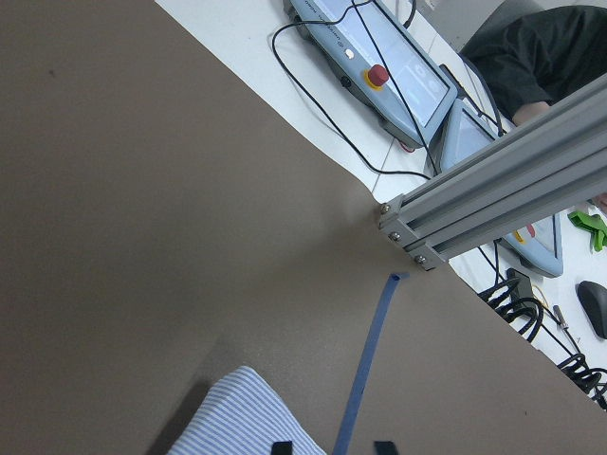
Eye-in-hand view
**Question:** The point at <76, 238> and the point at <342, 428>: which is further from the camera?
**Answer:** The point at <342, 428>

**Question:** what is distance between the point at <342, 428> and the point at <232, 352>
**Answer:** 9.0 cm

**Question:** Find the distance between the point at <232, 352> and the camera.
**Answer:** 26.2 cm

